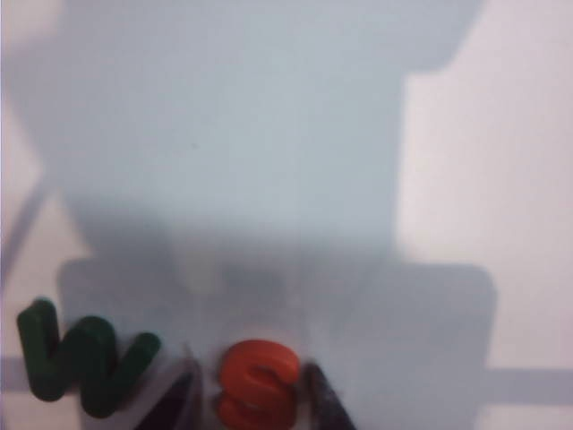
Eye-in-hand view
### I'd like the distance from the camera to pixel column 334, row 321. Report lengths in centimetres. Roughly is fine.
Pixel column 334, row 321 sits about 9 centimetres away.

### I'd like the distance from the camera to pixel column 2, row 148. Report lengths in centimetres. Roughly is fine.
Pixel column 2, row 148 sits about 9 centimetres away.

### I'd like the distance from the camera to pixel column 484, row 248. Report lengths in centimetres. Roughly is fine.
Pixel column 484, row 248 sits about 9 centimetres away.

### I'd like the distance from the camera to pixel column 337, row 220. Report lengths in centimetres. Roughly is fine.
Pixel column 337, row 220 sits about 9 centimetres away.

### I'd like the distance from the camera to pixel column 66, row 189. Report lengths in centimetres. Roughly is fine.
Pixel column 66, row 189 sits about 9 centimetres away.

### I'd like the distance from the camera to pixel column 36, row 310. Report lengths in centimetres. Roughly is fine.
Pixel column 36, row 310 sits about 9 centimetres away.

